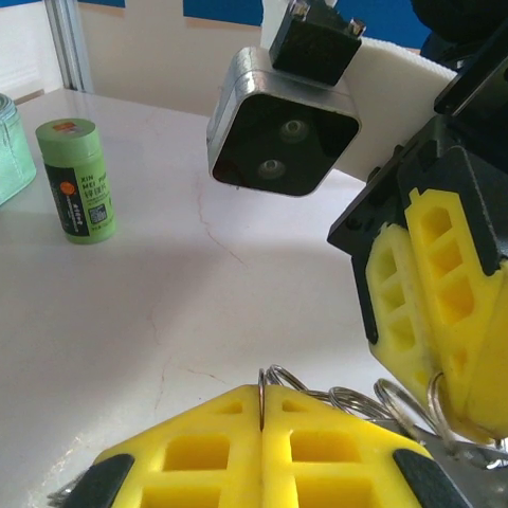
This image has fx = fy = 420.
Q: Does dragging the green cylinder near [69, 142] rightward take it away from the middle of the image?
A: No
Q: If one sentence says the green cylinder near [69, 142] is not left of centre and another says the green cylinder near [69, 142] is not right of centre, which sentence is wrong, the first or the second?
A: The first
